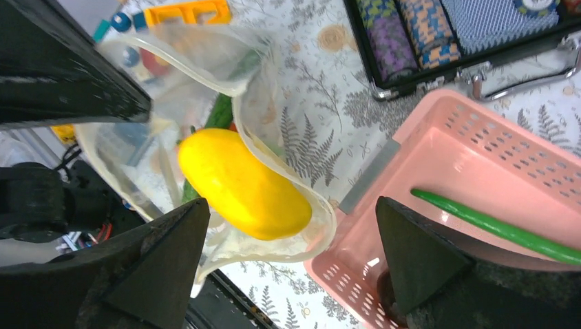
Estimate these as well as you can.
### Please give distance of the spot at (9, 197) from the spot at (375, 29). (Unit: inches) Return JSON.
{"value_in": 17.4}

### how far is it the spot at (542, 213) to the spot at (416, 206)
(Unit: inches) Return JSON.
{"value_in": 4.6}

### Tell me the distance from the viewpoint to the spot at (542, 213). (Unit: inches) Return JSON.
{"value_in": 11.5}

### Compare the depth of the spot at (289, 184) and the spot at (170, 54); which is closer to the camera? Return JSON.
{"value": "spot at (170, 54)"}

### Estimate how far from the lens the spot at (375, 29) is. (Unit: inches) Return JSON.
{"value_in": 13.2}

### Could you estimate how far the spot at (416, 206) is from the camera in inches? Return JSON.
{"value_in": 13.0}

### How much distance separates the camera from the spot at (9, 197) in inches? Return JSON.
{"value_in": 12.7}

